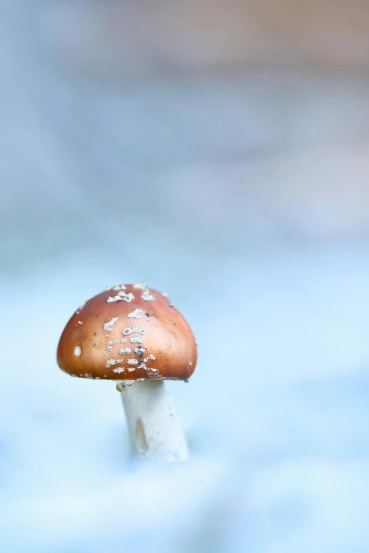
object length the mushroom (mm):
76
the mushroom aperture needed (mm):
52
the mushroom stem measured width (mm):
21
